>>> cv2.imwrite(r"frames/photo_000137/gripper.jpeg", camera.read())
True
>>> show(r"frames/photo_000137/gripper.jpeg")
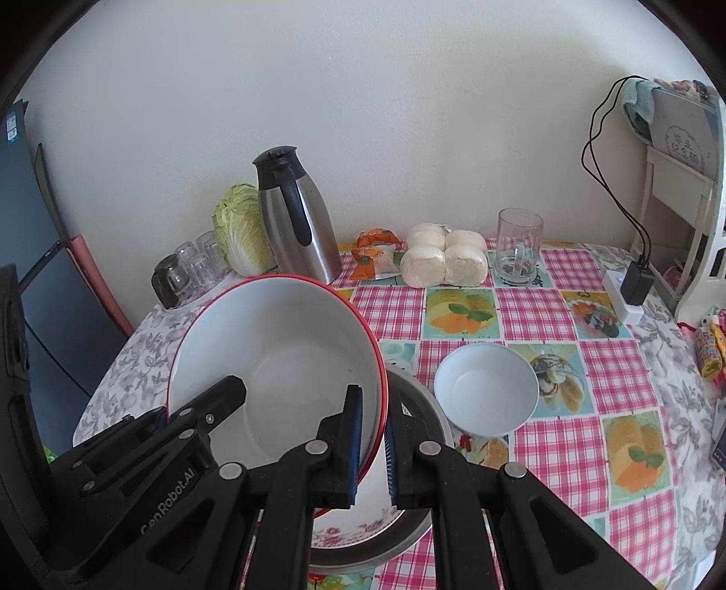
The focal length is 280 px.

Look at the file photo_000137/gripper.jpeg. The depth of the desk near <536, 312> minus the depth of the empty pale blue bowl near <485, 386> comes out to 9 cm.
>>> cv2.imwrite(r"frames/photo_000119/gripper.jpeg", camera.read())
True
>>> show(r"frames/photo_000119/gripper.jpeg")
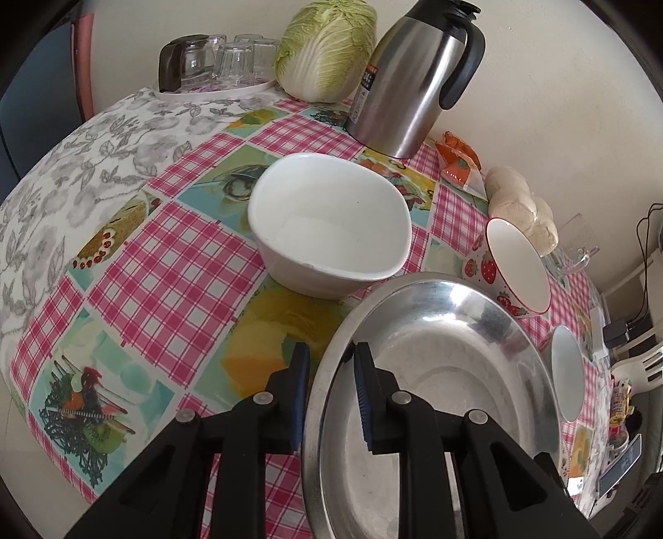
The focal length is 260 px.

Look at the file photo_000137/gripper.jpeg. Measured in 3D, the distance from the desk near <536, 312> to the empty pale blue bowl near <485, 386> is 18 cm.
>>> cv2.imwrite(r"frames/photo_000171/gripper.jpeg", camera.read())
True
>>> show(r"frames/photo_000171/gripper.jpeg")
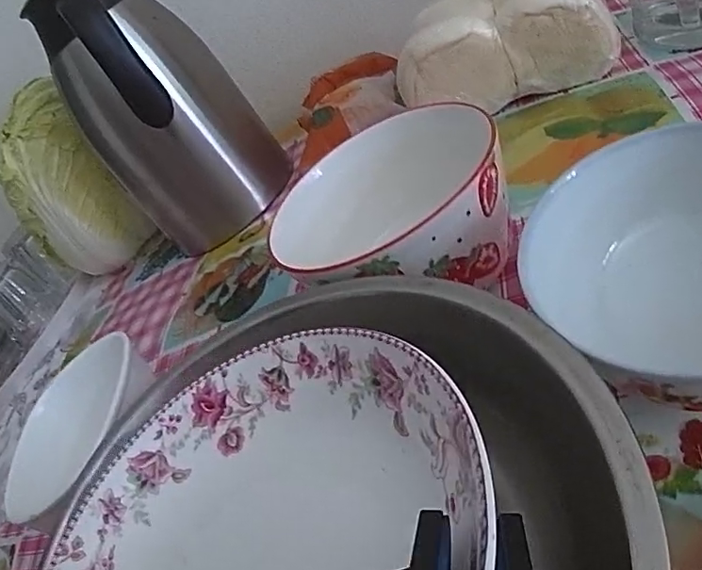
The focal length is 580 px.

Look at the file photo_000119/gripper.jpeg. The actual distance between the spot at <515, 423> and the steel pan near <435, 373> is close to 11 cm.
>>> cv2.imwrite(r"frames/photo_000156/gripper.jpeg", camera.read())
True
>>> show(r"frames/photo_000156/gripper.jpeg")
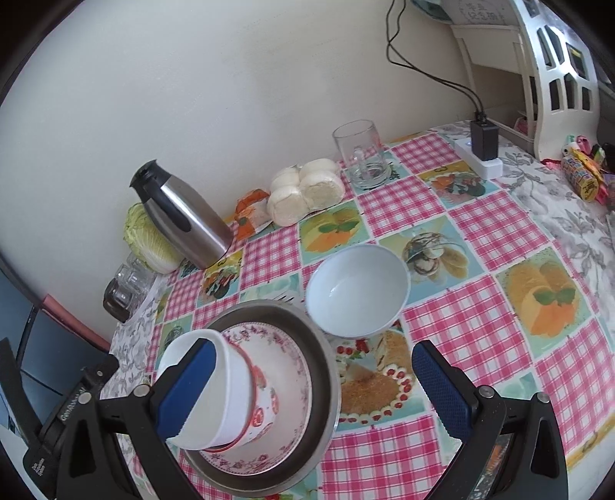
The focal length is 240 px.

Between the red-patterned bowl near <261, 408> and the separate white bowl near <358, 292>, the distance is 17 cm.
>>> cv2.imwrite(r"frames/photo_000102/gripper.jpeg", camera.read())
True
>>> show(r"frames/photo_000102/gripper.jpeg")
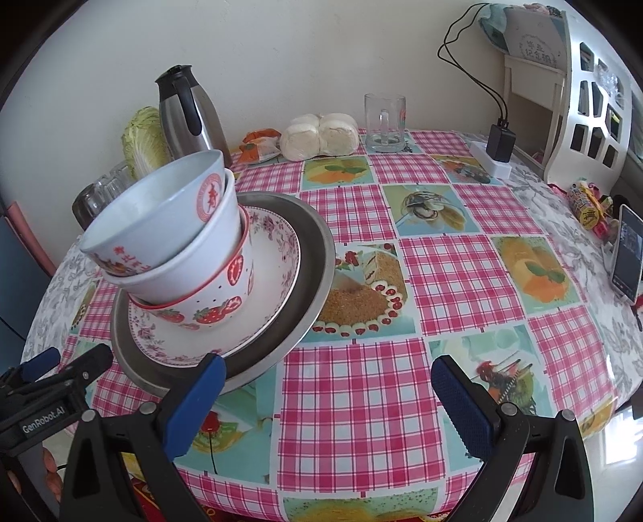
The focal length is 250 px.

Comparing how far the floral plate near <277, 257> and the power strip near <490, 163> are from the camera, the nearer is the floral plate.
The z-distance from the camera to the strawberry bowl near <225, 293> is 16 cm.
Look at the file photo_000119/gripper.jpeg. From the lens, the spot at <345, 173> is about 19 cm away.
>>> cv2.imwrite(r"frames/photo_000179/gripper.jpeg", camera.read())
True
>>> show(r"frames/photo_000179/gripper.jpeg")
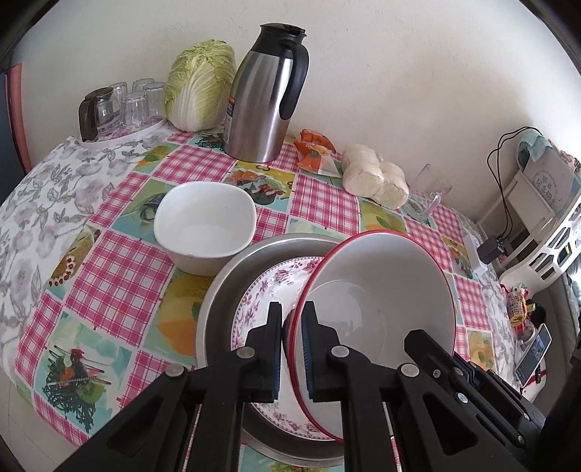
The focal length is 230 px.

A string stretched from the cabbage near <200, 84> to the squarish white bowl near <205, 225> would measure 29 cm.
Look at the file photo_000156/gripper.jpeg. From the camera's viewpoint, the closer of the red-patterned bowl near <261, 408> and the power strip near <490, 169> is the red-patterned bowl.
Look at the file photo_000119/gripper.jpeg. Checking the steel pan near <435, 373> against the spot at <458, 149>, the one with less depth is the steel pan near <435, 373>.
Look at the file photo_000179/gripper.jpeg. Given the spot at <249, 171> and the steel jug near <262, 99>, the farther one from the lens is the spot at <249, 171>.
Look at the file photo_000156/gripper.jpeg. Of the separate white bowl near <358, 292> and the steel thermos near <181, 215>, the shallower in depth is the separate white bowl.
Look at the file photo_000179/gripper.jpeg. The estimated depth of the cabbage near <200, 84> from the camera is 34 cm.
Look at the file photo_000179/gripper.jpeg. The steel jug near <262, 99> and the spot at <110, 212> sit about 31 cm from each other.
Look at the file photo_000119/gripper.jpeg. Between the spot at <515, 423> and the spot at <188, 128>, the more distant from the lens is the spot at <188, 128>.
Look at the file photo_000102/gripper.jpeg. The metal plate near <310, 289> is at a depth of 18 cm.
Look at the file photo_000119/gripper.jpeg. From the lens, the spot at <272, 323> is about 18 cm away.
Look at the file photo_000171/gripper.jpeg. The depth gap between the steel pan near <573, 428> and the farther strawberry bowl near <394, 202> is 17 cm.
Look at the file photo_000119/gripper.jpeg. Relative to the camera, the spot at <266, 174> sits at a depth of 16 cm.
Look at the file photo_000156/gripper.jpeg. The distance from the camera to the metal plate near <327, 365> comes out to 20 cm.
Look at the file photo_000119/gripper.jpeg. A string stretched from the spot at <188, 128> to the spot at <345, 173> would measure 25 cm.
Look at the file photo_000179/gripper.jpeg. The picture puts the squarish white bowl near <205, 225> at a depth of 30 cm.
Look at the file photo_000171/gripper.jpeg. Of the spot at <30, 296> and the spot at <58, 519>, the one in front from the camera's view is the spot at <58, 519>.
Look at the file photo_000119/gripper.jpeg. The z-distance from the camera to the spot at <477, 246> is 22 cm.
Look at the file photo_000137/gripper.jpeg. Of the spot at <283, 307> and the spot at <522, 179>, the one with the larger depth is the spot at <522, 179>.
